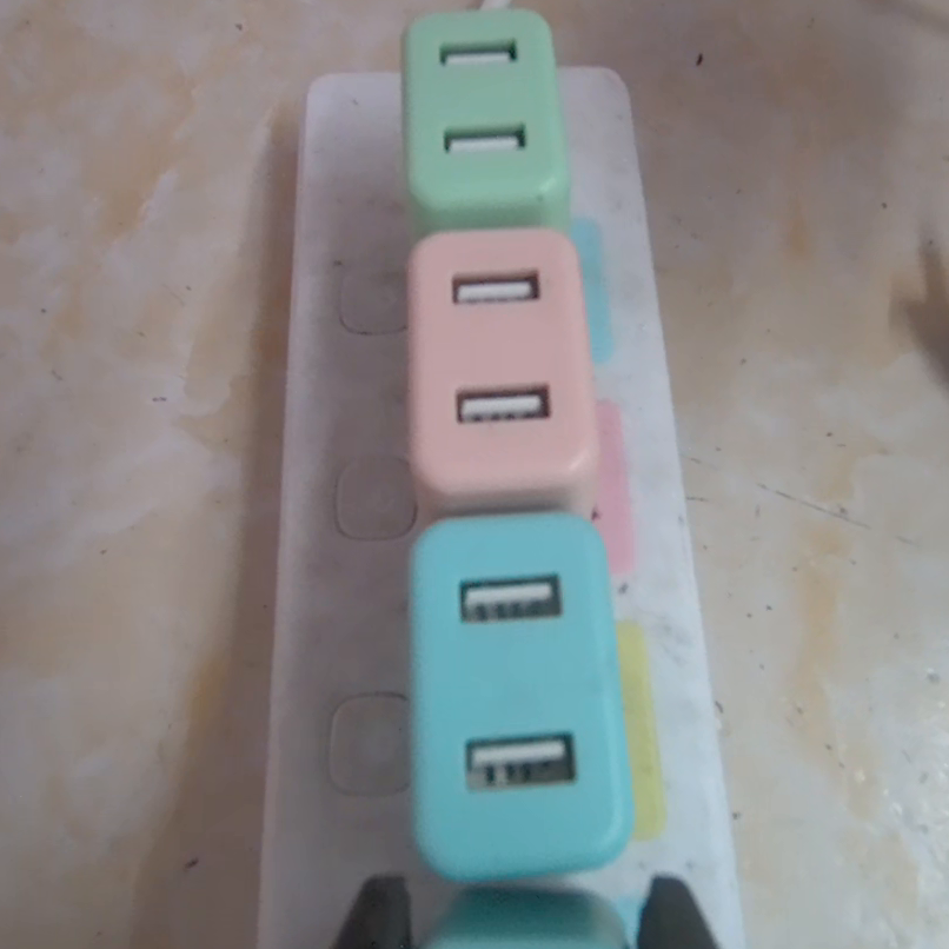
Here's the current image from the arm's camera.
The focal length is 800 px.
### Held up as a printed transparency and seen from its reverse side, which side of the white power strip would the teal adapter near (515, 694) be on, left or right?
Left

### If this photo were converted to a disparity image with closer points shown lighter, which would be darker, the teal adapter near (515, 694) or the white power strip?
The white power strip

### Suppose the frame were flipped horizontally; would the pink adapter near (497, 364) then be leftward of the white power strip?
Yes

